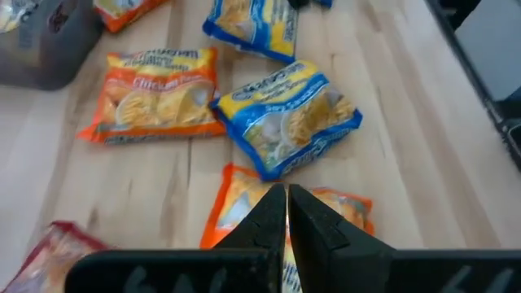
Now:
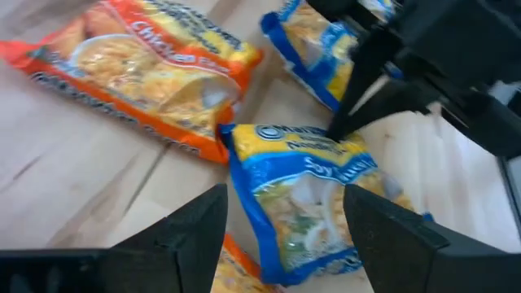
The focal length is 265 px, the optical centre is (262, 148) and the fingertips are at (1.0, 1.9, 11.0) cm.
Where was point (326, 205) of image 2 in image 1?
[282, 131]
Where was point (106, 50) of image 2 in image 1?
[130, 106]
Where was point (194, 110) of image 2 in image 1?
[195, 111]
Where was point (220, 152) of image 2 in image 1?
[221, 126]
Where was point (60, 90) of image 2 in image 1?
[121, 141]
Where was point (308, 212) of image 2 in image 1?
[273, 139]
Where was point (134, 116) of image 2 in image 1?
[165, 133]
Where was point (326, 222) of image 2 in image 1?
[283, 140]
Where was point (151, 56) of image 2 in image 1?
[154, 95]
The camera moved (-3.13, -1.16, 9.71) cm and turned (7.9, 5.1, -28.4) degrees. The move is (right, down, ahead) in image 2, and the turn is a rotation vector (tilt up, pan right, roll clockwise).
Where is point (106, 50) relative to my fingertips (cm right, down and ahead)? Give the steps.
In image 1: (130, 106)
Lens distortion: small, but there's too little parallax to triangulate reliably
Estimated depth ≈ 15.4 cm
Right of the camera ≈ -9.2 cm
Down from the camera ≈ -5.8 cm
From the fingertips = (right, down, depth) − fingertips = (-9.2, -5.8, 15.4) − (1.0, 1.9, 11.0) = (-10.2, -7.7, 4.4) cm
Is that point where the fingertips would close? no
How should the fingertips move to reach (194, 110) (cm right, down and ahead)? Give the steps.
In image 1: (195, 111)
Lens distortion: small
With the camera's turn undone = (195, 111) rotated by (-7.9, -5.1, 28.4) degrees = (189, 113)
Parallax in x = 189 − 194 = -5 px, too small to triangulate
Estimated depth ≈ 16.9 cm
Right of the camera = (x − centre x) × depth ÷ focal length = (194 − 262) × 16.9 ÷ 265 = -4.3 cm
Down from the camera = (y − centre y) × depth ÷ focal length = (110 − 148) × 16.9 ÷ 265 = -2.4 cm
From the fingertips = (right, down, depth) − fingertips = (-4.3, -2.4, 16.9) − (1.0, 1.9, 11.0) = (-5.3, -4.3, 5.9) cm
Is that point where the fingertips would close? no
